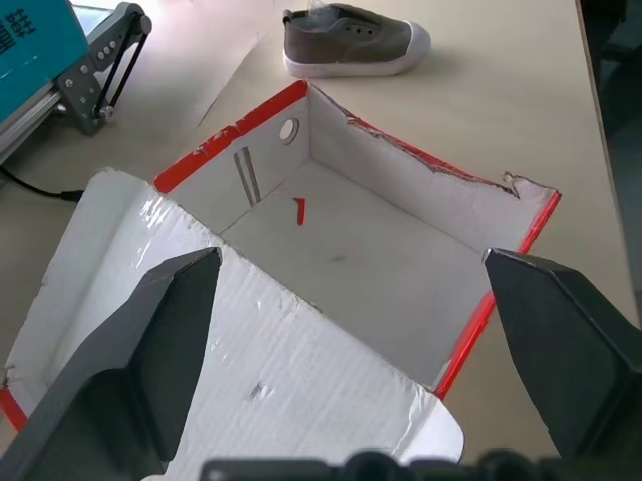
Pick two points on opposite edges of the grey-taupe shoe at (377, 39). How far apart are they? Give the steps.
Real size ≈ 15.8 cm
Edges: (284, 42), (429, 38)
Size in pixels = √((429 - 284)² + (42 - 38)²) = 145 px
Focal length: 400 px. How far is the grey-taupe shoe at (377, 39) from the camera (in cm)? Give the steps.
Distance from the camera = focal length · real size / size in pixels = 400 · 15.8 / 145 = 43.6 cm
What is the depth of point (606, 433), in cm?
6.4
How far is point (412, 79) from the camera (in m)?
0.420
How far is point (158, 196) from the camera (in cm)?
22.1
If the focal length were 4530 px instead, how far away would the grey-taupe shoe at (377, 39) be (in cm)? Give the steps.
Distance from the camera = focal length · real size / size in pixels = 4530 · 15.8 / 145 = 493.6 cm
